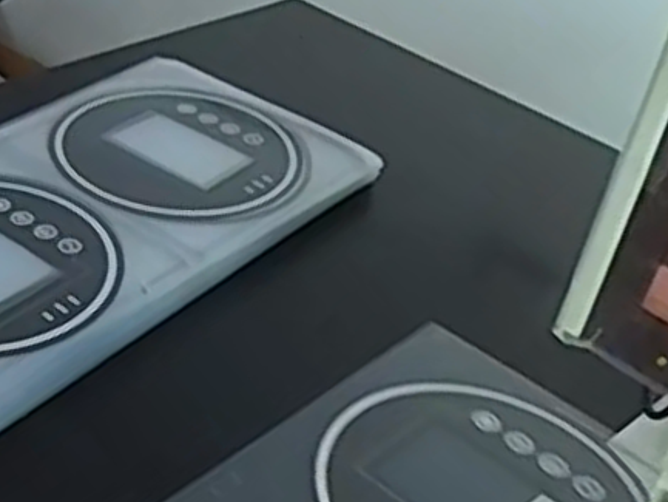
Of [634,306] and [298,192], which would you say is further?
[298,192]

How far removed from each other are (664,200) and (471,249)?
2.115 ft

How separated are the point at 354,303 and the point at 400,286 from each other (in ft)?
0.15

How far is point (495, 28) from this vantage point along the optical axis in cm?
155.2

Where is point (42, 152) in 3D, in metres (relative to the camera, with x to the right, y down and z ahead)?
(-0.191, -0.066, 0.679)

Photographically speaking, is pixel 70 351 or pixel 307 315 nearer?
pixel 70 351

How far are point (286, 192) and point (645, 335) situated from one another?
12.74 inches

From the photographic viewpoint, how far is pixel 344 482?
1.751ft

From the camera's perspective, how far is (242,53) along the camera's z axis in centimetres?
95.1

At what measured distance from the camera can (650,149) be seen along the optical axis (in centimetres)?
38.6

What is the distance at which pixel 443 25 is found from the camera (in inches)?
62.46

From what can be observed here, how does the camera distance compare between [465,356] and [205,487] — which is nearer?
[205,487]

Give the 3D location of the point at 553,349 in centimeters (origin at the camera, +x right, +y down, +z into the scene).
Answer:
(20.6, 9.6, 106.6)

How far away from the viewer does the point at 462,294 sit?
1050mm

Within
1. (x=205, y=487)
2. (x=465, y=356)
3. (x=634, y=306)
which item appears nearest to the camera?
(x=634, y=306)

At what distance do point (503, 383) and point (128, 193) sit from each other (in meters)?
0.26

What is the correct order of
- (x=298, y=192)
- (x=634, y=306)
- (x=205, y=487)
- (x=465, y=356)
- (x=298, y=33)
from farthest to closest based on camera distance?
(x=298, y=33)
(x=298, y=192)
(x=465, y=356)
(x=205, y=487)
(x=634, y=306)

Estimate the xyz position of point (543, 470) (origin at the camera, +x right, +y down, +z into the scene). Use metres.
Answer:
(0.106, 0.113, 0.567)

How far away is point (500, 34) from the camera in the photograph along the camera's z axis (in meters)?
1.55

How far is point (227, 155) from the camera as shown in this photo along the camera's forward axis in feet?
2.34

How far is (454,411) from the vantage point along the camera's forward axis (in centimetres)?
58.5

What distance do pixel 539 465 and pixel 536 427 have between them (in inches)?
1.06

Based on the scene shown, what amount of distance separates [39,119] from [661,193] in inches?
17.72
